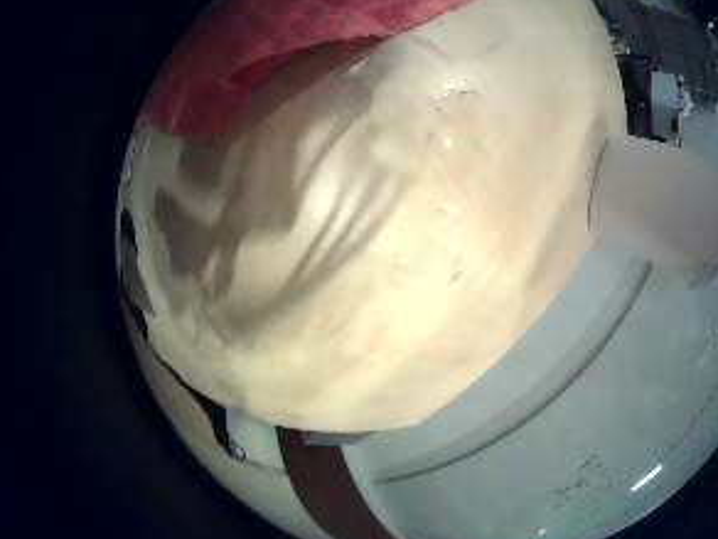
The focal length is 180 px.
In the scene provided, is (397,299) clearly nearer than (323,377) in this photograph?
Yes

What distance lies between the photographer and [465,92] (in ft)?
0.19

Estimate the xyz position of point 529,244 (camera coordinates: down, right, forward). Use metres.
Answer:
(-0.018, 0.154, 0.119)

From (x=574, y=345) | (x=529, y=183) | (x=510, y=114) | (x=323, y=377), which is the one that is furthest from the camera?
(x=574, y=345)

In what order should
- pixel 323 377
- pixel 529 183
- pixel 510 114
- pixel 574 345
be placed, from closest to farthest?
1. pixel 510 114
2. pixel 529 183
3. pixel 323 377
4. pixel 574 345

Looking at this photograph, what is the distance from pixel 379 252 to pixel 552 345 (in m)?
0.78

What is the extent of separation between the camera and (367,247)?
10.6 centimetres

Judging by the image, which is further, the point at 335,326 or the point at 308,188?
the point at 335,326

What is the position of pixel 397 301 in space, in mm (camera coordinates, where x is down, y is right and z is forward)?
(23, 26, 132)

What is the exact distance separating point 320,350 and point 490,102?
0.682ft

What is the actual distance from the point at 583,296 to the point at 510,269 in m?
0.67

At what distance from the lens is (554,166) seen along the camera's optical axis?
2.95 inches

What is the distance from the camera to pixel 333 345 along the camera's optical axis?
5.90 inches

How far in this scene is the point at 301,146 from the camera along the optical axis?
0.08 metres

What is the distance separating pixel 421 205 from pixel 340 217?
4.4 cm

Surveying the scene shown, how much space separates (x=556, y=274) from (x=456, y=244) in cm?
21.2

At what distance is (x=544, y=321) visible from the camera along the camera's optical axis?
0.45 m

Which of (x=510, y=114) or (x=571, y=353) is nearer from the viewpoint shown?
(x=510, y=114)

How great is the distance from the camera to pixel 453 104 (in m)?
0.06

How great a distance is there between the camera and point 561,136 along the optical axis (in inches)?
2.31

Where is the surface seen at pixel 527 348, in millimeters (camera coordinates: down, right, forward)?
(350, 591, 489)

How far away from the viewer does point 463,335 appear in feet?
0.58

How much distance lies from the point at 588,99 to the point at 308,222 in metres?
0.27
